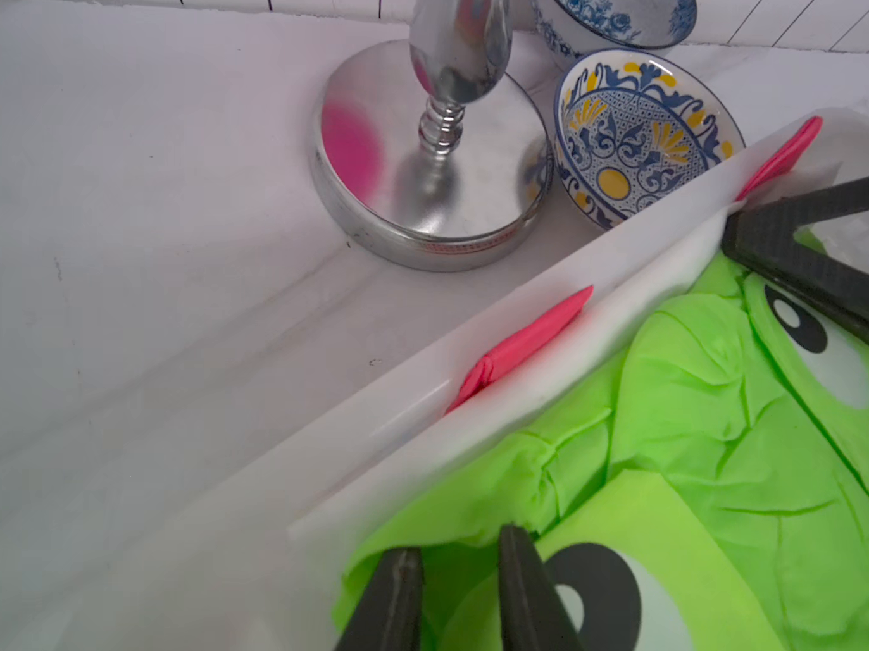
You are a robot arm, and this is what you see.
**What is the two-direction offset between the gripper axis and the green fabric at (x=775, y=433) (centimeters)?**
9.5 centimetres right; 0.2 centimetres up

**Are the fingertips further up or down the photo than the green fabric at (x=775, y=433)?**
down

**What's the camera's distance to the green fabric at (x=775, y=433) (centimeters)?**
12.2 centimetres

